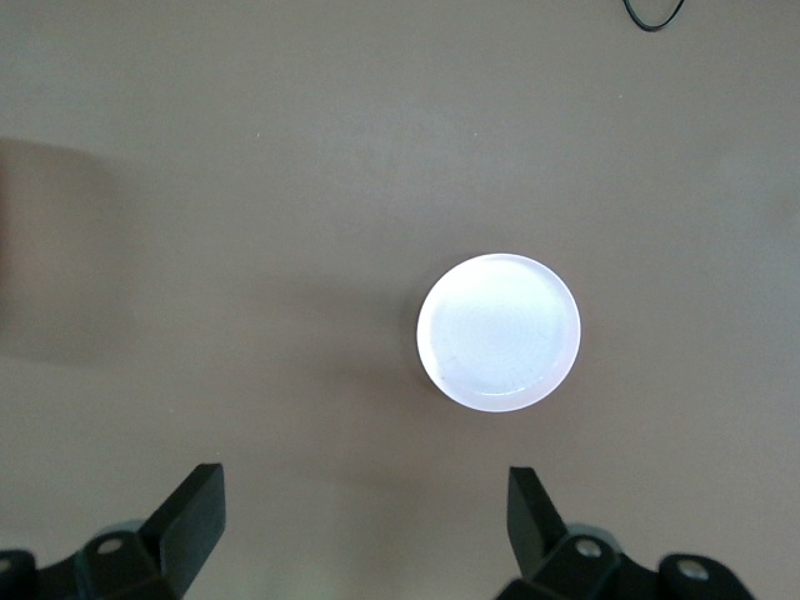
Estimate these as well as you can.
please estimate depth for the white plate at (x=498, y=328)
Depth: 56.3 centimeters.
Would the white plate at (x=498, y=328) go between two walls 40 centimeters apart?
yep
